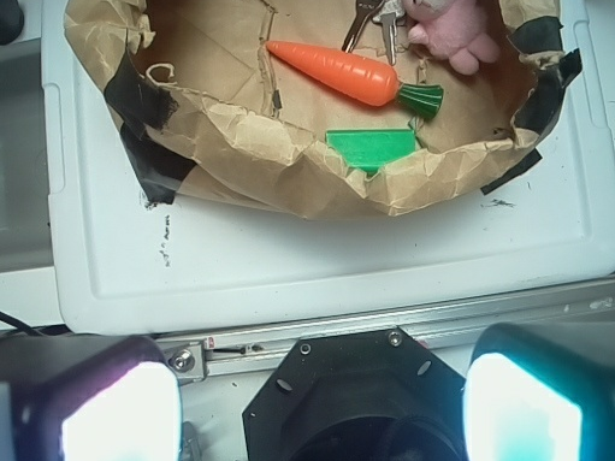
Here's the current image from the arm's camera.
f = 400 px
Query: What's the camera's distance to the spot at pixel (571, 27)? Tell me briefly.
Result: Estimated at 28.8 cm.
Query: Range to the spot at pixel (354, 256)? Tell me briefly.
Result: It's 29.0 cm away.
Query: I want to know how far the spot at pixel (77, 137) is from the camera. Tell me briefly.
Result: The camera is 29.5 cm from the spot at pixel (77, 137).
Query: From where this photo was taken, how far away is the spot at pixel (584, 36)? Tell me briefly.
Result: The spot at pixel (584, 36) sits about 28.8 cm away.
